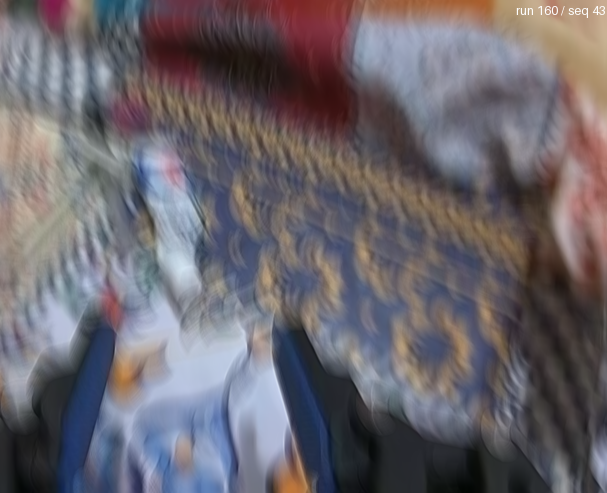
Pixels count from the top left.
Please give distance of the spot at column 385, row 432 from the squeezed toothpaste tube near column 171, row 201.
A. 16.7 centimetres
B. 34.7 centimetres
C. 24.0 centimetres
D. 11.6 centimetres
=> A.
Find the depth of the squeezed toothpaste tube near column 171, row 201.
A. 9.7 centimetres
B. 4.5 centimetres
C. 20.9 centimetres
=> C.
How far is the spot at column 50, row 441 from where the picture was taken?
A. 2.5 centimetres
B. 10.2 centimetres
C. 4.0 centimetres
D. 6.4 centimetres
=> D.
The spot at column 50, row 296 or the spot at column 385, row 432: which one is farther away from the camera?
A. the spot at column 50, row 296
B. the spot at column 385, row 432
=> A.
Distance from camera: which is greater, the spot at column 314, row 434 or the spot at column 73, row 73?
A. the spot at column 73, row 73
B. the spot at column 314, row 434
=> A.
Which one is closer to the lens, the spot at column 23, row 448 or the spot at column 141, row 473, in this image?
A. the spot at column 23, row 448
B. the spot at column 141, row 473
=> A.
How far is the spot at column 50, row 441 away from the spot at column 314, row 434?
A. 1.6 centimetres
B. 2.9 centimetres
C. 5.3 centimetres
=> C.
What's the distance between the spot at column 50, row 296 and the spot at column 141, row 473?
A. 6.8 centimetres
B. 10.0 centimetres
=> B.
